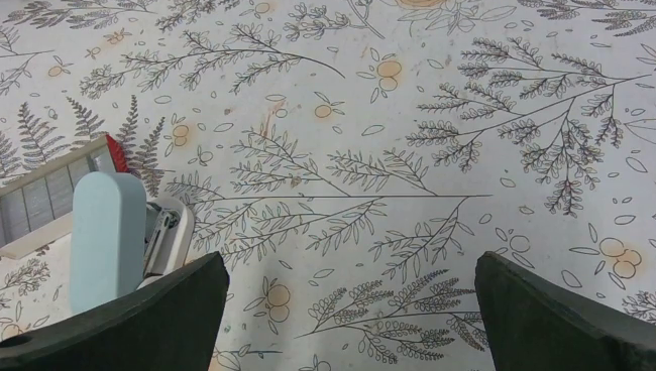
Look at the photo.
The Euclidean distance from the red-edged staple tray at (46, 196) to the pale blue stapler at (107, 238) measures 8.7 cm.
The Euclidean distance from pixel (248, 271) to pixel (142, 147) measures 9.7 cm.
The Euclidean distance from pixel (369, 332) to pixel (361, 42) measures 15.6 cm.
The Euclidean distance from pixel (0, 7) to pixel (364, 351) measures 34.2 cm.
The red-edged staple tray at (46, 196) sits 22.9 cm from the camera.
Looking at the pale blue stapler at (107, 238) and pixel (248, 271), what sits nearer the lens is the pale blue stapler at (107, 238).
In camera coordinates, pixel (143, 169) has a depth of 23.5 cm.
